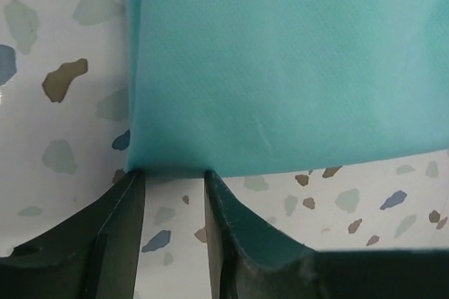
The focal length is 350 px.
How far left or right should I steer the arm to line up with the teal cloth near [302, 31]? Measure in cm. right by 5.5
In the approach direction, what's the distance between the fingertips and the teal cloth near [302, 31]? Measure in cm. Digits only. 4.7
